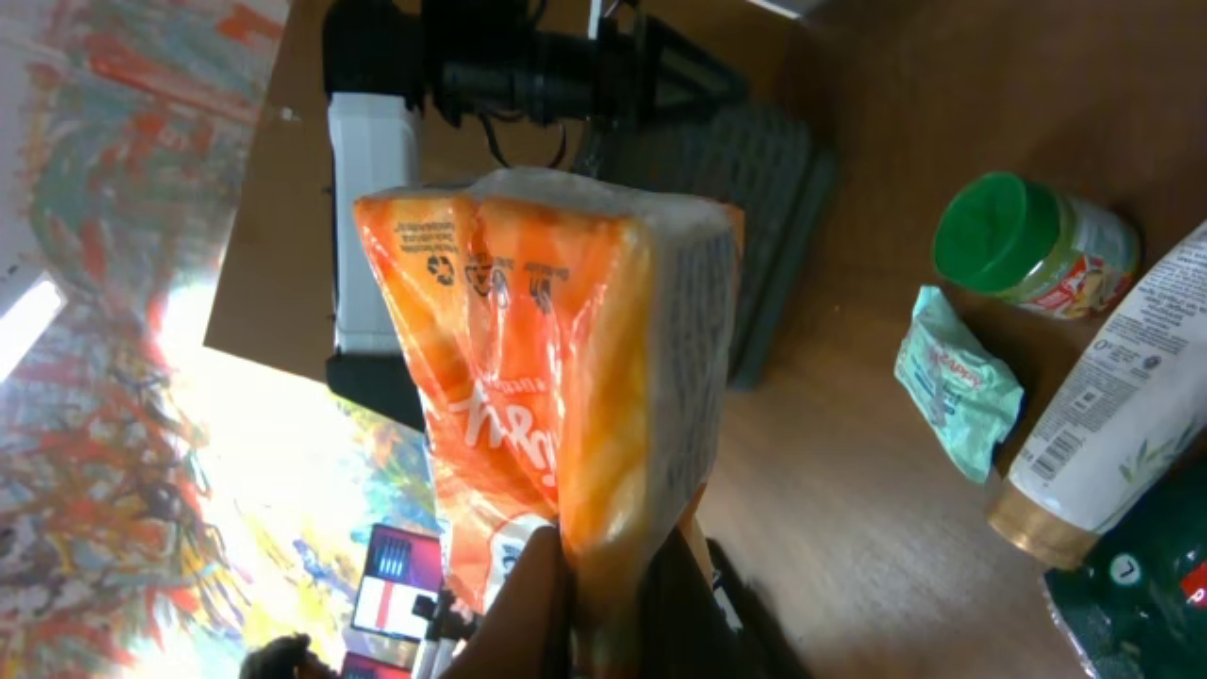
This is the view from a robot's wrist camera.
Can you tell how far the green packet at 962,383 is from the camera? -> 393 mm
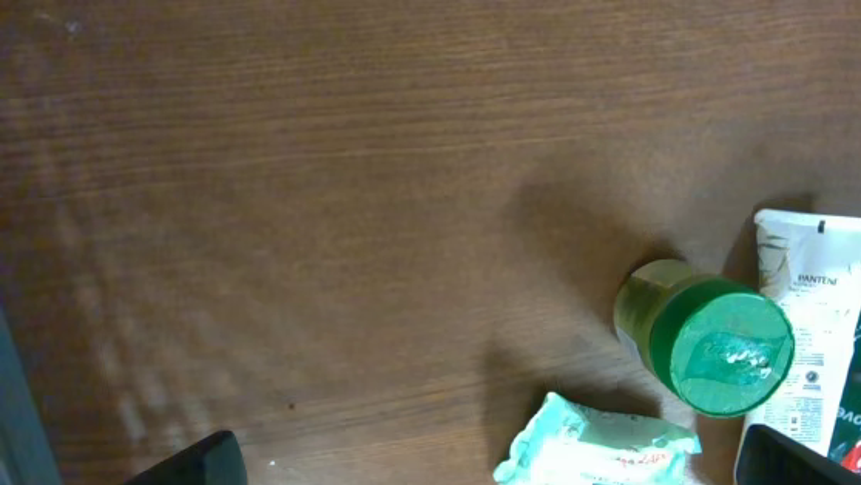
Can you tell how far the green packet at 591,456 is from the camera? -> 300 mm
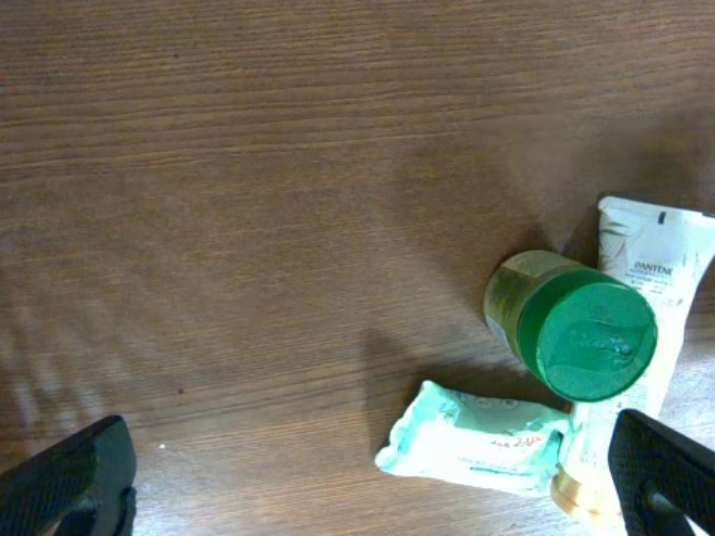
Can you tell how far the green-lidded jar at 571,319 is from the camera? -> 239 mm
